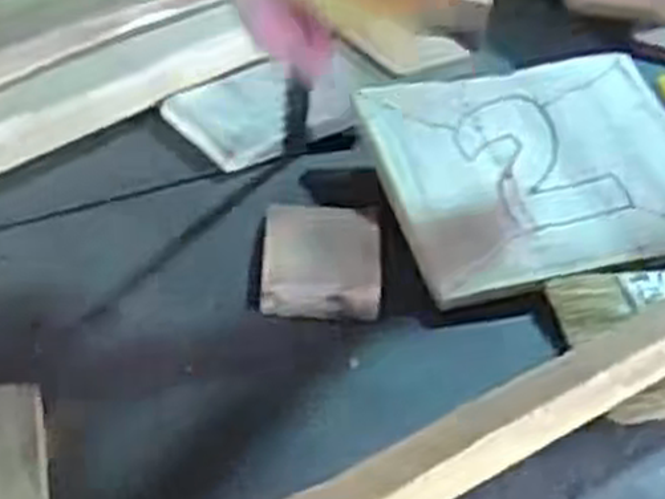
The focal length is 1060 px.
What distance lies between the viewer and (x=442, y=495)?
0.429 meters

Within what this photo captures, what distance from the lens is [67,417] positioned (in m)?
0.458

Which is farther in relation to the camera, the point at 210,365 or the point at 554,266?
the point at 554,266

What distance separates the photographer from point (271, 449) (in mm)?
471

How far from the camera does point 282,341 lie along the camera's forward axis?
51.5 cm

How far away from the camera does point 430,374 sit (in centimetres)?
50.6

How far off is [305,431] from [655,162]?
0.265 meters

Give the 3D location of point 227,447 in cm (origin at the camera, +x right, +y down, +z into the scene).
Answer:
(-4.6, 8.8, 46.8)

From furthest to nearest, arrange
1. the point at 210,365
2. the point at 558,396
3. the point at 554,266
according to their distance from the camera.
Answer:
the point at 554,266, the point at 210,365, the point at 558,396

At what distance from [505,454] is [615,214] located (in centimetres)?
18.6

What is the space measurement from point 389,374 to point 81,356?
0.472 ft

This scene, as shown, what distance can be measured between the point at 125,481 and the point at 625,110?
0.361 metres

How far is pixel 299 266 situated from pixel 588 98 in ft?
0.683

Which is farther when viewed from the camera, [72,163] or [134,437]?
[72,163]

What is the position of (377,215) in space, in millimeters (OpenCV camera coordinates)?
(24, -18, 569)

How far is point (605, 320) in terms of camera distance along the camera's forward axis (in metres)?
0.538

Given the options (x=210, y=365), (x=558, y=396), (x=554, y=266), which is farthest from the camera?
(x=554, y=266)

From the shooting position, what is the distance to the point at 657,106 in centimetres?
63.5

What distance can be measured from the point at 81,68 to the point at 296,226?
15.7 cm

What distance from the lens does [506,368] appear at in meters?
0.515

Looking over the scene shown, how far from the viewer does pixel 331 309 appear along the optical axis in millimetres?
531

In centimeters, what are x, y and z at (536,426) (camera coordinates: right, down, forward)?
(8.5, 7.4, 45.1)

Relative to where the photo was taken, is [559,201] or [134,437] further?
[559,201]
